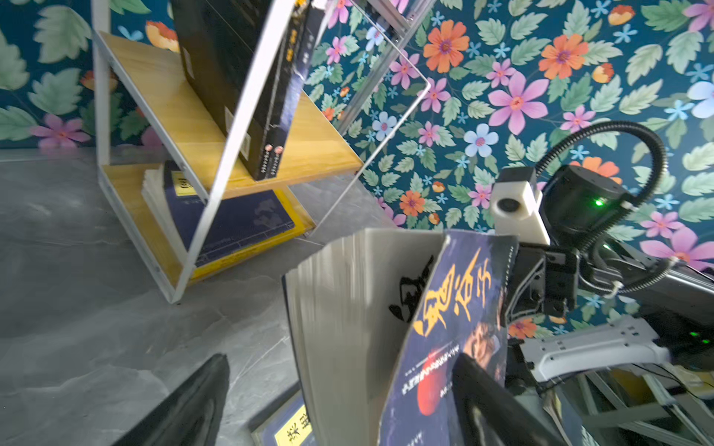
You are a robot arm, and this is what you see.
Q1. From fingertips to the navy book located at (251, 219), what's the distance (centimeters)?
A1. 34.1 cm

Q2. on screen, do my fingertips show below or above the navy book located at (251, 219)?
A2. below

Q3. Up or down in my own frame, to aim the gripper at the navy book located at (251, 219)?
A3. down

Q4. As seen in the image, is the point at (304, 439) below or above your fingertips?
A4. below

